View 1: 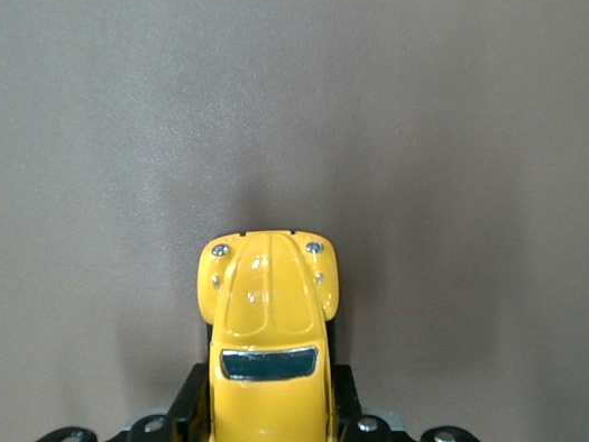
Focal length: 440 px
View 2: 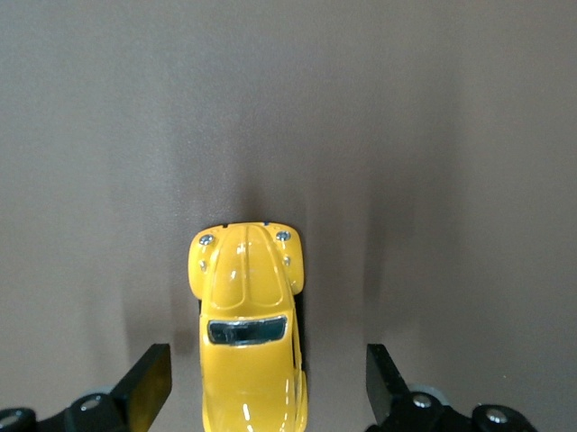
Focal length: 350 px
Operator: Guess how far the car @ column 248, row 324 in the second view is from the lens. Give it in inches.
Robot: 5.2 in
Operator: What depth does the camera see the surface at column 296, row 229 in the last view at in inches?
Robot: 6.2 in
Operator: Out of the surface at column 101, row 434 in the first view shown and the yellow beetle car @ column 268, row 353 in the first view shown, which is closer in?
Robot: the yellow beetle car @ column 268, row 353 in the first view shown
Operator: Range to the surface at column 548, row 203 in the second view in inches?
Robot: 6.4 in
